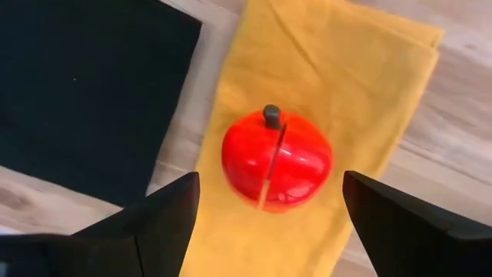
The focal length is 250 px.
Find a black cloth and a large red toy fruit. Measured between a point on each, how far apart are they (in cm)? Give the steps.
Black cloth: pixel (96, 54), depth ≈ 14.1 cm
Large red toy fruit: pixel (277, 156), depth ≈ 11.8 cm
Difference in the image plane ≈ 11.5 cm
Depth difference = 14.1 - 11.8 = 2.3 cm
Total distance = sqrt(difference in the image plane^2 + depth difference^2) = sqrt(11.5^2 + 2.3^2) = 11.7 cm
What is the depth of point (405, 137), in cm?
16.2
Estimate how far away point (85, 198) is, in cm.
19.3
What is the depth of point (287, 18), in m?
0.134
